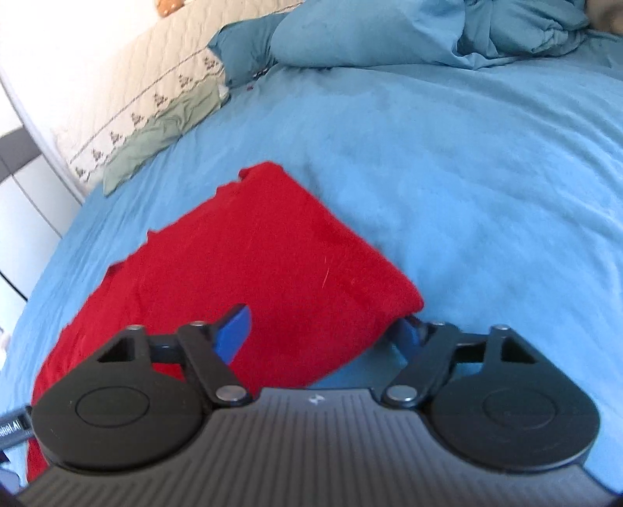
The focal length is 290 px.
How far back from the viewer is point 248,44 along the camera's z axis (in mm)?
1008

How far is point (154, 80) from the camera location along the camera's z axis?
106.2 cm

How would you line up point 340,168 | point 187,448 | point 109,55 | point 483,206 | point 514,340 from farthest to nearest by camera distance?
point 109,55, point 340,168, point 483,206, point 514,340, point 187,448

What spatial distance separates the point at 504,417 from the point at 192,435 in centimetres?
6.4

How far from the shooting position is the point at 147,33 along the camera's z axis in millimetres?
946

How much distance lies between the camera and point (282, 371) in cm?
13.8

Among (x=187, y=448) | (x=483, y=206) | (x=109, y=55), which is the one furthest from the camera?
(x=109, y=55)

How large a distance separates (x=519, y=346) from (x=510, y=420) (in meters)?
0.04

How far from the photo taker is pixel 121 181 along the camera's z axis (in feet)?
3.08

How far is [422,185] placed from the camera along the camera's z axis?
0.21 m

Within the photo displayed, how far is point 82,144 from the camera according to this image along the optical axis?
1.07m

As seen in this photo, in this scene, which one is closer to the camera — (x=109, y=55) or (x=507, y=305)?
(x=507, y=305)

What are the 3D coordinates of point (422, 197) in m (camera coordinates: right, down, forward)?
(0.078, -0.039, 0.203)

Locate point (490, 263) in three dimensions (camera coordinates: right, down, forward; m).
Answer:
(0.098, 0.008, 0.142)

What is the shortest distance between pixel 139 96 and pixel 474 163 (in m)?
1.50

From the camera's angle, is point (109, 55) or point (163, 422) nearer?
point (163, 422)

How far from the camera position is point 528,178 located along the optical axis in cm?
16.4

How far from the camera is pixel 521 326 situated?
11.1 cm

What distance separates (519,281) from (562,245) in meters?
0.04

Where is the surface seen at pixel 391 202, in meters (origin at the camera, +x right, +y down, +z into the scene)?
(0.057, -0.036, 0.215)

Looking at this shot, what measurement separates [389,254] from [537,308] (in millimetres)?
98

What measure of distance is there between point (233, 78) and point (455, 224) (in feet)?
4.13
